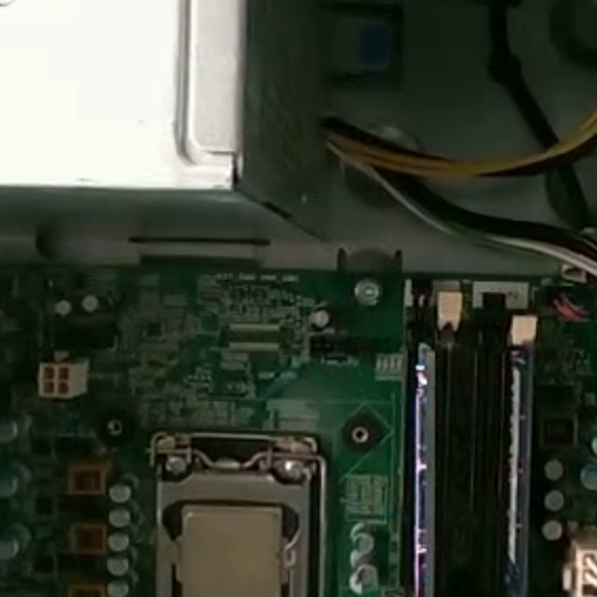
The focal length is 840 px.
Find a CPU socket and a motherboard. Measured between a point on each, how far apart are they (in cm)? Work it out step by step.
CPU socket: at (240, 497), depth ~ 24.9 cm
Motherboard: at (137, 486), depth ~ 25.3 cm
Gap in the image plane ~ 3.2 cm
Depth gap = 25.3 - 24.9 = 0.4 cm
Straight-line distance = sqrt(gap in the image plane**2 + depth gap**2) = sqrt(3.2**2 + 0.4**2) = 3.2 cm
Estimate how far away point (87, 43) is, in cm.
11.1
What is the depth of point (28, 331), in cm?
25.5
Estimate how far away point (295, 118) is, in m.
0.173
